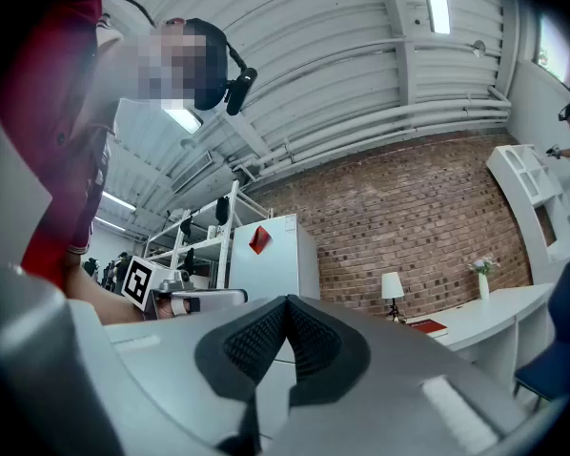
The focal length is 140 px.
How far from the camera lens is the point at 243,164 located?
1819mm

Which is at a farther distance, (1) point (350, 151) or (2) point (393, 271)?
(1) point (350, 151)

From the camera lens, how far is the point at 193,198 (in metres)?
2.513

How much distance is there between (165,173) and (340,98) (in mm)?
3147

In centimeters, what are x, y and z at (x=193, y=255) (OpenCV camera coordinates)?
(-87.0, 25.5, 123.0)

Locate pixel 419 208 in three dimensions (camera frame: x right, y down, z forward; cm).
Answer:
(120.3, -17.7, 99.9)

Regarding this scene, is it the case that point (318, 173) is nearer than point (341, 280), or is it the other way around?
point (341, 280)

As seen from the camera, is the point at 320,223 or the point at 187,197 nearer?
the point at 320,223

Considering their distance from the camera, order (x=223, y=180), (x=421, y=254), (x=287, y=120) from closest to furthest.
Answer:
(x=421, y=254), (x=287, y=120), (x=223, y=180)

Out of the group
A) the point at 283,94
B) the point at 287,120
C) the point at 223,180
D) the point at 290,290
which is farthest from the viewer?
the point at 223,180

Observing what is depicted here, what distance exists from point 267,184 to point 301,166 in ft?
1.952

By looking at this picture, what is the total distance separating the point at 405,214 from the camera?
1.059 metres

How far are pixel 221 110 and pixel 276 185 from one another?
3.816 feet

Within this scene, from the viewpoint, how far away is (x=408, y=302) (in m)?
0.824

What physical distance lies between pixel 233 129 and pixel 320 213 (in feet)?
5.216

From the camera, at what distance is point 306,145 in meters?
1.559

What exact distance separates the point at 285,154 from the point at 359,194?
3.077 ft

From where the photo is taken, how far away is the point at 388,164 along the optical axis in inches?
50.71

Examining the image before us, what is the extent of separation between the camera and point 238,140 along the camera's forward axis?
182.6 cm

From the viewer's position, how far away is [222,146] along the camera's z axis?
1.898 metres

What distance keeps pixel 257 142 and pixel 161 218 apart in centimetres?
398.8

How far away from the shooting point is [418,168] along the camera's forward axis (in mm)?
1093

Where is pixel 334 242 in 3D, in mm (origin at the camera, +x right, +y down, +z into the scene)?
(463, 140, 1317)
